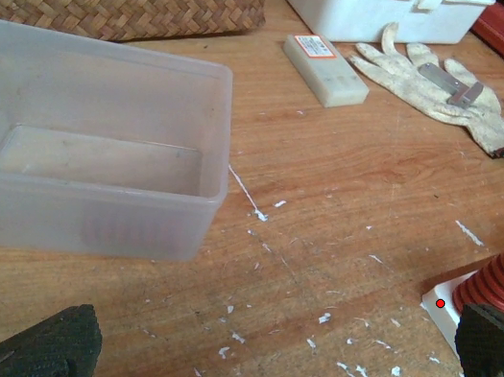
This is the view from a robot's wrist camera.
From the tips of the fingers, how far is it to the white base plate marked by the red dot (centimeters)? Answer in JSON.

{"result_cm": 17.6}

